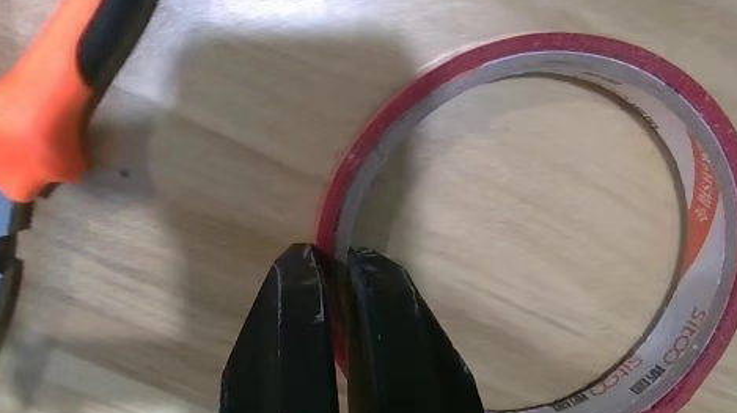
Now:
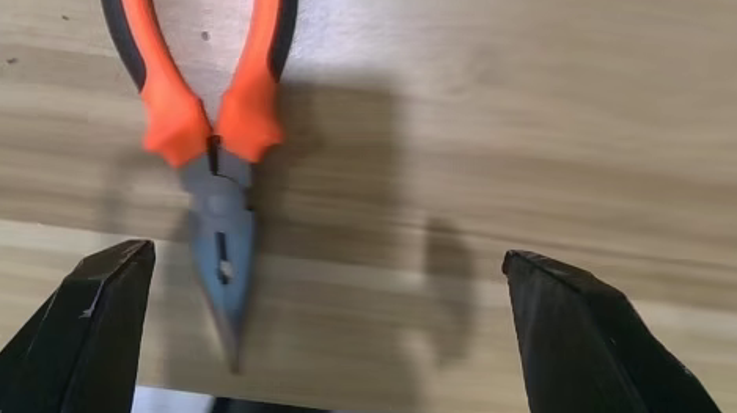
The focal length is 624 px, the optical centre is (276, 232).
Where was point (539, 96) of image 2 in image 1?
[482, 224]
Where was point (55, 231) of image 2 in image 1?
out of view
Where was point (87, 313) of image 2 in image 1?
on the gripper
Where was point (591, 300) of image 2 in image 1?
on the gripper
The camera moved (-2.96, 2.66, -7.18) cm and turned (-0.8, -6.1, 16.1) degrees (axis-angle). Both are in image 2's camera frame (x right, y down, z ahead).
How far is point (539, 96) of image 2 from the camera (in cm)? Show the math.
Same point in image 1: (482, 224)
Lens distortion: small
With the camera's turn undone = (482, 224) rotated by (0.8, 6.1, -16.1) degrees = (546, 146)
Disparity in y = 146 − 96 = 50 px
Pixels from centre = 146 − 232 = -86 px
Depth = (focal length × move down − pixels from centre × move ahead) ÷ disparity = (624 × 2.66 − (-86) × (-7.18)) ÷ 50 = (1659.84 − 617.48) ÷ 50 = 1042.36 ÷ 50 = 20.8 cm
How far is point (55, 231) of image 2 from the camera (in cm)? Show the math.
Same point in image 1: out of view, so can't triangulate
Depth ≈ 21.4 cm
